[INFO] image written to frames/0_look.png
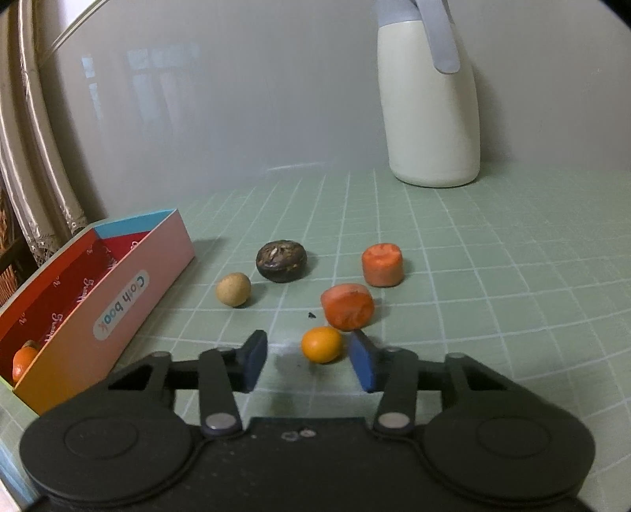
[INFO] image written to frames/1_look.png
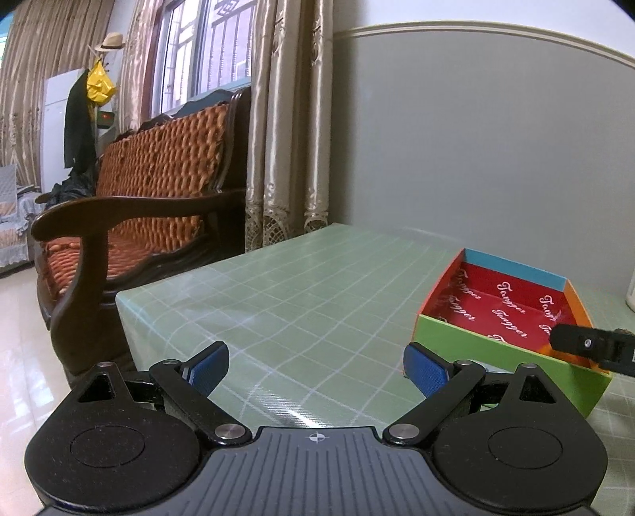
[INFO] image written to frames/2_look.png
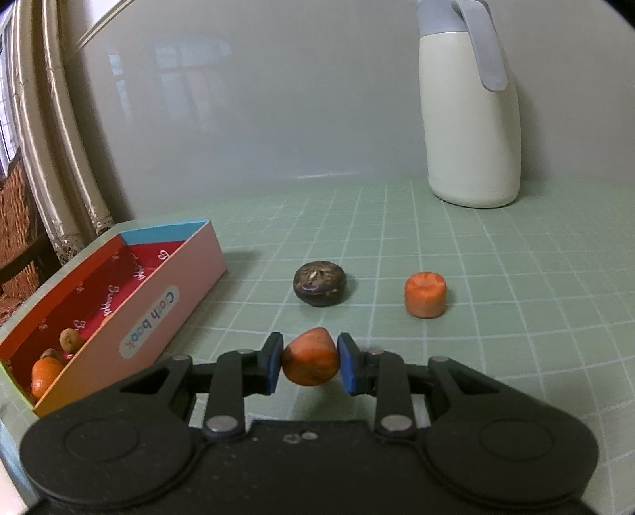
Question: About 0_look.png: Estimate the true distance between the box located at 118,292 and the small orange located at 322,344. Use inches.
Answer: 6.6 inches

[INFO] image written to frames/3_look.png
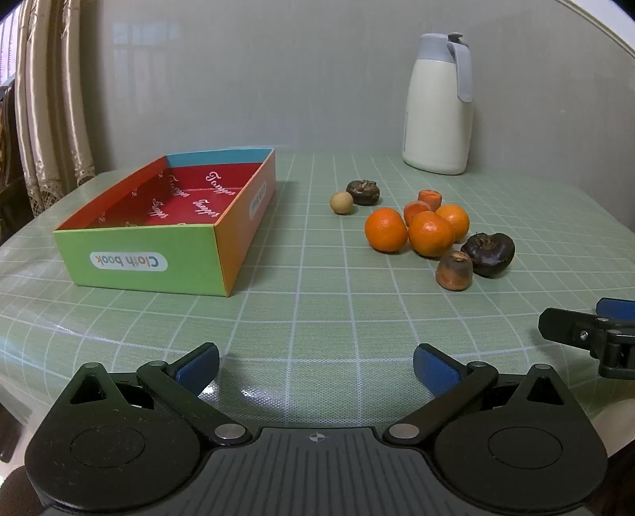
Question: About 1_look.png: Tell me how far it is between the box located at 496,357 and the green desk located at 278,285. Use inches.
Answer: 10.5 inches

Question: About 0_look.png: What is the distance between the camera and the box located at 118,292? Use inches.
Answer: 7.9 inches

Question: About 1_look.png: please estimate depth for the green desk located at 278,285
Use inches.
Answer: 14.6 inches

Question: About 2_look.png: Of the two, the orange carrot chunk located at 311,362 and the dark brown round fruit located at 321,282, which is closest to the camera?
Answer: The orange carrot chunk

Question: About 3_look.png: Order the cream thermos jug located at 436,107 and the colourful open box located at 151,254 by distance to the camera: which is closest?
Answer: The colourful open box

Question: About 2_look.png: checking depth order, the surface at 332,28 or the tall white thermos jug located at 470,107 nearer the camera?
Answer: The tall white thermos jug located at 470,107

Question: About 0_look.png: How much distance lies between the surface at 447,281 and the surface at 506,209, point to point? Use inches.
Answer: 5.8 inches

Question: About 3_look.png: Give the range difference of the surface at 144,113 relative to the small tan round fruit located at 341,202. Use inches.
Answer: 9.2 inches

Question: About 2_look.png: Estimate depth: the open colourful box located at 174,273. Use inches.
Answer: 9.2 inches

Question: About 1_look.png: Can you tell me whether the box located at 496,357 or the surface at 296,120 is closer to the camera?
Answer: The box located at 496,357

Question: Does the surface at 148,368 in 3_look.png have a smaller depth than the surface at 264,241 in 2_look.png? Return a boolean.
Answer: True

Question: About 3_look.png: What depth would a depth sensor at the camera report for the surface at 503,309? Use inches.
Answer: 7.6 inches

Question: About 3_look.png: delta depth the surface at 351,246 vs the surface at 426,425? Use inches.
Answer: 8.3 inches

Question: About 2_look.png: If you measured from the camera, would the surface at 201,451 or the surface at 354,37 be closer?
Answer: The surface at 201,451

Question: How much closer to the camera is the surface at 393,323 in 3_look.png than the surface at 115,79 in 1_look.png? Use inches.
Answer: 49.4 inches

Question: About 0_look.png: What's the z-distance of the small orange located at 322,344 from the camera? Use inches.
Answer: 6.1 inches

